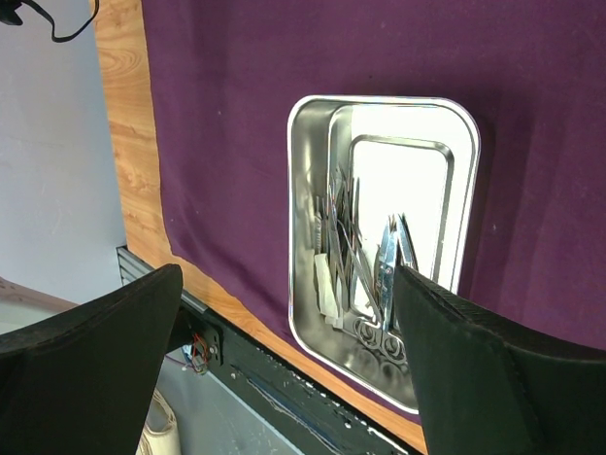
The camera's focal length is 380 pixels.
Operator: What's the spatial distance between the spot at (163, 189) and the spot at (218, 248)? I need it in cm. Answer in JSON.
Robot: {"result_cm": 15.8}
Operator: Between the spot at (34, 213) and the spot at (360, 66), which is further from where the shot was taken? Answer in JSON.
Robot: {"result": "spot at (34, 213)"}
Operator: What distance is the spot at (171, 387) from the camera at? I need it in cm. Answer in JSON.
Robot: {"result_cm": 80.8}
